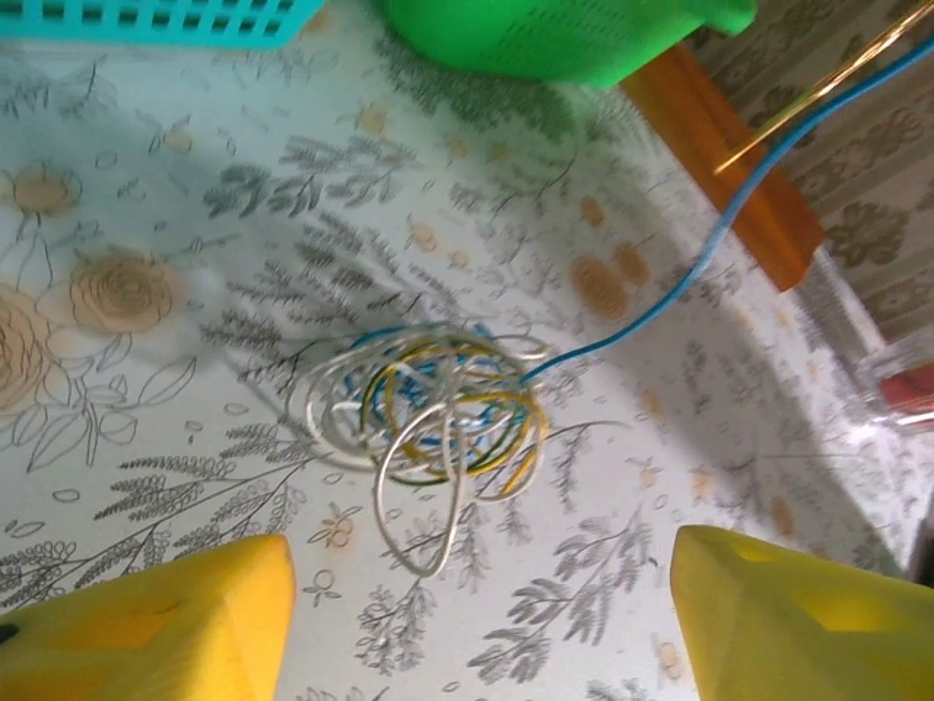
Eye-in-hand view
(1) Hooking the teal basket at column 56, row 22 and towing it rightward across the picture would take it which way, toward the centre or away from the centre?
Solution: toward the centre
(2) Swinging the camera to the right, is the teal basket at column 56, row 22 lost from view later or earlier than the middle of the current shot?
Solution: earlier
